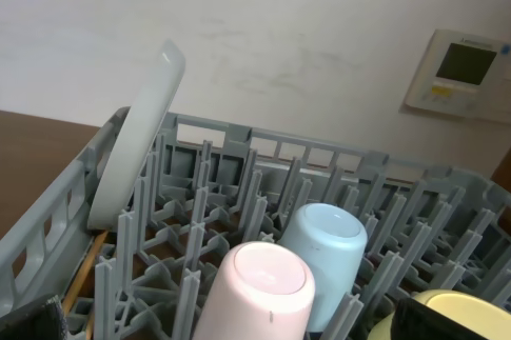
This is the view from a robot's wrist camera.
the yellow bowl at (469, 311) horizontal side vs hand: right
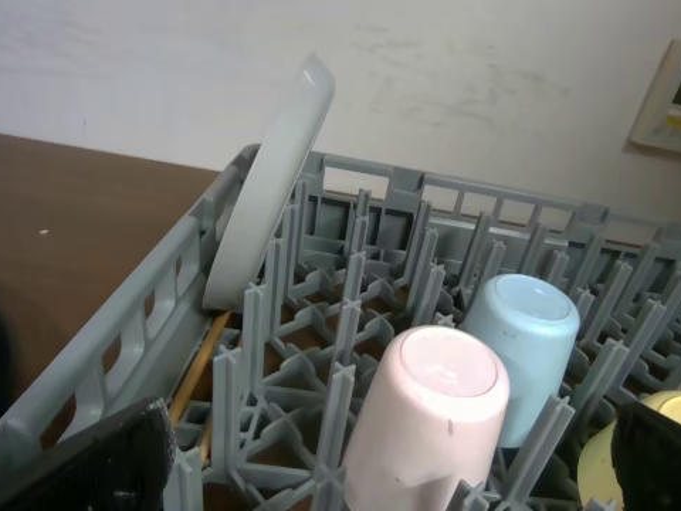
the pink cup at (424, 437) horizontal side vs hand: right
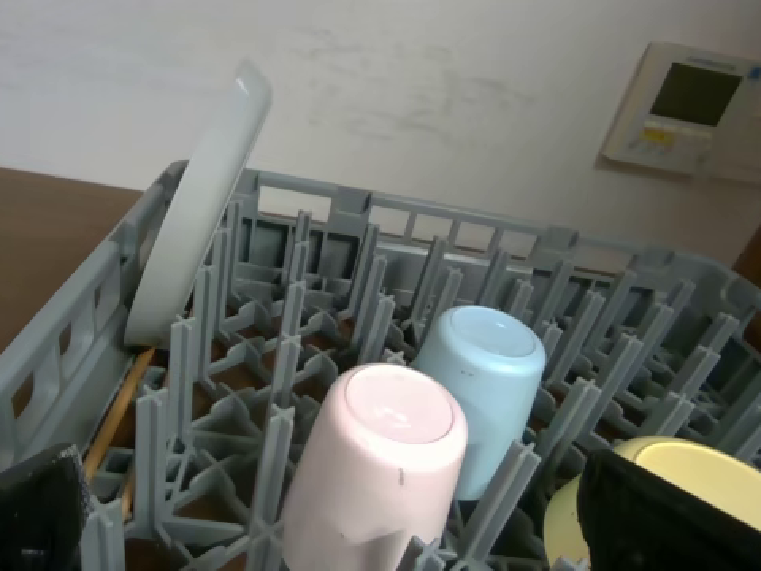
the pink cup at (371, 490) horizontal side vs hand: right
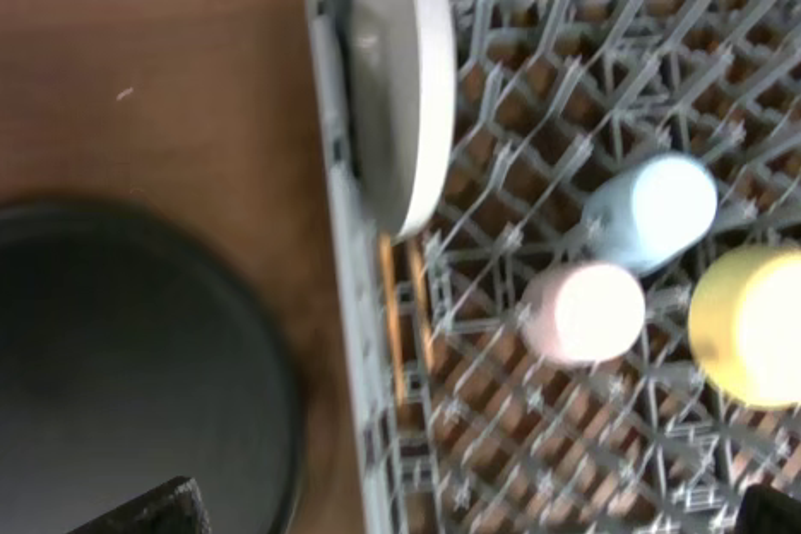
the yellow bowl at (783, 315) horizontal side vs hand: right
